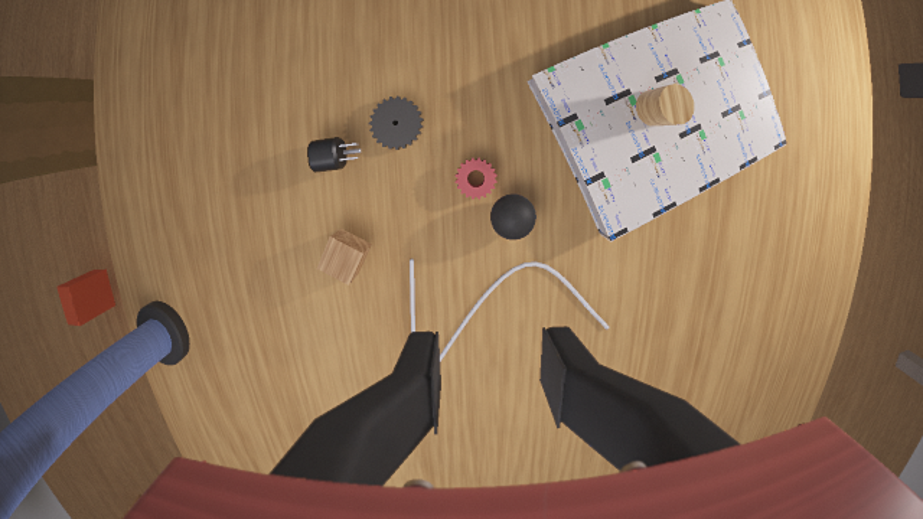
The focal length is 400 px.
depth at the book: 333mm
sideways alignment to the gear near <388, 118>: Left 77mm
TCP correction for pixel <684, 20>: Right 206mm and up 225mm
gripper line-up move for the plug: Left 128mm and up 82mm
the cube lateral offset from jaws: Left 120mm
the book offset left or right of the fingertips: Right 177mm
offset from gripper axis to the ball: Right 35mm and up 25mm
